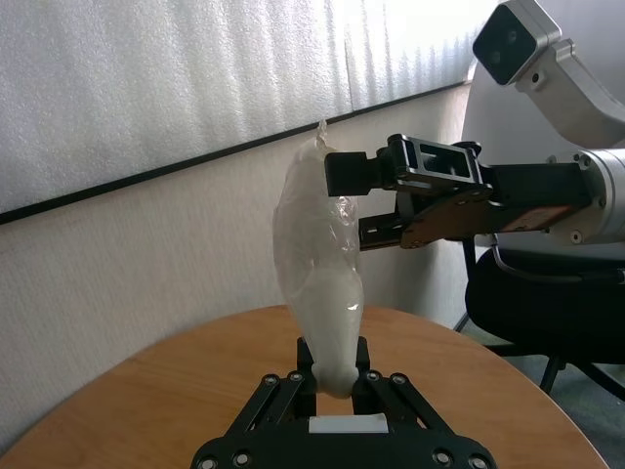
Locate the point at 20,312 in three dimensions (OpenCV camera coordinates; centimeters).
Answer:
(-34.0, 8.7, 44.8)

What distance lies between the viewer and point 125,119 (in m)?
0.488

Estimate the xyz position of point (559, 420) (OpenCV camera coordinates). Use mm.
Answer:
(232, 168, 350)

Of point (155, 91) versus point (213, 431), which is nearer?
point (213, 431)

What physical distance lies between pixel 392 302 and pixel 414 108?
0.574 meters

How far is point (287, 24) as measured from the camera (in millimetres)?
662

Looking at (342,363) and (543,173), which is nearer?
(342,363)

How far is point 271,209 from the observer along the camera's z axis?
732 millimetres

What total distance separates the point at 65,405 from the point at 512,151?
1.287 m

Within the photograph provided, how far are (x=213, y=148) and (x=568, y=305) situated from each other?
3.017 feet

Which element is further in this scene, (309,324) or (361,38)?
(361,38)

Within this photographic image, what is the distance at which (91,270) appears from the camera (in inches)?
19.73

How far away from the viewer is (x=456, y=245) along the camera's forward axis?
153.0 centimetres

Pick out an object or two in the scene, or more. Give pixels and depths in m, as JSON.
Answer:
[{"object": "black office chair", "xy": [527, 312], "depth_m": 0.994}]

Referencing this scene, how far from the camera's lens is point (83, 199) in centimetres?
46.0

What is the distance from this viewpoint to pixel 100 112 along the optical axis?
464 mm

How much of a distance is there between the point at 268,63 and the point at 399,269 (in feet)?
2.467

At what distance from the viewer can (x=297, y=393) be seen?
139 millimetres
